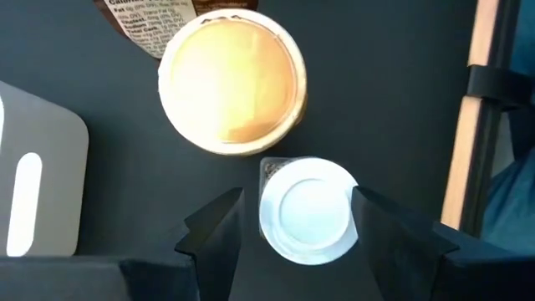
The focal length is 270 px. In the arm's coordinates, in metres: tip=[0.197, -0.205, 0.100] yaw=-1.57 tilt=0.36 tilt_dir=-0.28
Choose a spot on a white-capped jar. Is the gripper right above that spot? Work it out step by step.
White-capped jar: at (308, 210)
Where the gripper would land: (294, 199)
Offset right in the image ≈ 0.007 m
Offset up in the image ≈ -0.004 m
Image right, in the arm's axes = (cos(yaw), sin(yaw)) = (cos(-1.57), sin(-1.57)) = (0.001, -1.000)
Image up, in the arm's axes = (-sin(yaw), cos(yaw)) = (1.000, 0.001)
Move = offset right × image right + offset up × image up = 0.007 × (0.001, -1.000) + (-0.004) × (1.000, 0.001) = (-0.004, -0.007) m
Target = tip + move = (0.197, -0.205) + (-0.004, -0.007) = (0.193, -0.212) m
Distance to move = √((-0.004)² + (-0.007)²) = 0.008 m
Lined up (within 0.02 m)? 0.008 < 0.02, so yes
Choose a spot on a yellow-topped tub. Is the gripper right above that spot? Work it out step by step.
Yellow-topped tub: at (232, 79)
Where the gripper would land: (294, 199)
Offset right in the image ≈ -0.024 m
Offset up in the image ≈ 0.049 m
Image right, in the arm's axes = (cos(yaw), sin(yaw)) = (cos(-1.57), sin(-1.57)) = (0.001, -1.000)
Image up, in the arm's axes = (-sin(yaw), cos(yaw)) = (1.000, 0.001)
Move = offset right × image right + offset up × image up = -0.024 × (0.001, -1.000) + 0.049 × (1.000, 0.001) = (0.049, 0.024) m
Target = tip + move = (0.197, -0.205) + (0.049, 0.024) = (0.246, -0.181) m
Distance to move = √(0.049² + 0.024²) = 0.055 m
Lined up (within 0.02 m)? 0.055 ≥ 0.02, so no
